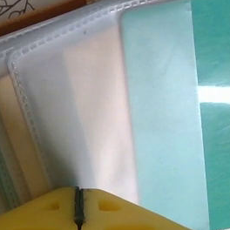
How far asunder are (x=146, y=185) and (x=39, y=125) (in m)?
0.04

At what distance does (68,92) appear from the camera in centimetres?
8.1

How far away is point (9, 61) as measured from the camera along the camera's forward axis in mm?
70

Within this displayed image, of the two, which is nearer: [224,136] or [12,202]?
[12,202]

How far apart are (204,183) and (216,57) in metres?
0.04

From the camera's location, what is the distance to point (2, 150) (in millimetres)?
77

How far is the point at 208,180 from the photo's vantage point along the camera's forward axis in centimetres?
11.5

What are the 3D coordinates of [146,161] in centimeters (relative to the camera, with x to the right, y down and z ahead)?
(0.9, 1.4, 10.4)

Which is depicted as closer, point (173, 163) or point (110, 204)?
point (110, 204)

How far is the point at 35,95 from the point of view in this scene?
0.250ft

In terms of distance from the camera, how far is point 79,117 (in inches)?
3.39

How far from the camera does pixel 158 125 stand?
10.0cm

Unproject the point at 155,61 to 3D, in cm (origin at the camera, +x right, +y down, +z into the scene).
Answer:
(1.0, -1.4, 9.1)

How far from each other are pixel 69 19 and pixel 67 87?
0.02 meters

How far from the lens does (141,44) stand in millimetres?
87

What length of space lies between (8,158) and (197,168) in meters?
0.06

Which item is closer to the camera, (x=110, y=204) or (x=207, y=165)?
(x=110, y=204)
